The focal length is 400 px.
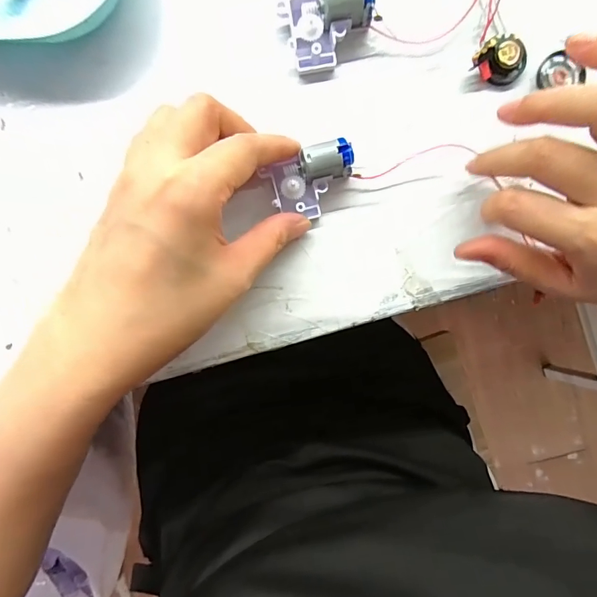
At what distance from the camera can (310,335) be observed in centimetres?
23.4

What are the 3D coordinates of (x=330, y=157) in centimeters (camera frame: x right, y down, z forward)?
(1.7, -7.2, 21.7)

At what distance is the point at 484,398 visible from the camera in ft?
3.11

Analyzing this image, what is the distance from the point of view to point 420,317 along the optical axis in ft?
3.36

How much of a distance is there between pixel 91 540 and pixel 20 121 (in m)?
0.47

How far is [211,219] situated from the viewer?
0.558 feet

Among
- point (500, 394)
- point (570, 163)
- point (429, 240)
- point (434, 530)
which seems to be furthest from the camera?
point (500, 394)

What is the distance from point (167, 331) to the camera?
0.17 meters

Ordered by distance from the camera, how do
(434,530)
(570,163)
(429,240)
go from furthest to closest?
(429,240)
(434,530)
(570,163)

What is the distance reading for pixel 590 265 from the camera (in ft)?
0.61

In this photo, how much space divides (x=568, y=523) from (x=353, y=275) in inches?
7.28

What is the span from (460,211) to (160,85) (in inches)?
7.35

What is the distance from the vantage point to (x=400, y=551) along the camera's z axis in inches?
7.76

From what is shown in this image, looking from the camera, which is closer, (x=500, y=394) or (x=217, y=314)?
(x=217, y=314)

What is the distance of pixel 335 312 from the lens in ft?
0.77

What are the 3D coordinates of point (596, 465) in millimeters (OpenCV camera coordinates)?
(764, 432, 983)

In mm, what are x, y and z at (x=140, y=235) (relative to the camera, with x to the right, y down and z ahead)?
(-63, -24, 162)

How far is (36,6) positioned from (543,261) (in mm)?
301

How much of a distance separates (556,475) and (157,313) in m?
1.16

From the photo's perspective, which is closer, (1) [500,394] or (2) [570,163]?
(2) [570,163]

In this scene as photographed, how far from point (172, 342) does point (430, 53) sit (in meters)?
0.21

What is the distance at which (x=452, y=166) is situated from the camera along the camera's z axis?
0.792 feet

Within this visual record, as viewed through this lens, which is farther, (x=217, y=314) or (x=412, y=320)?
(x=412, y=320)
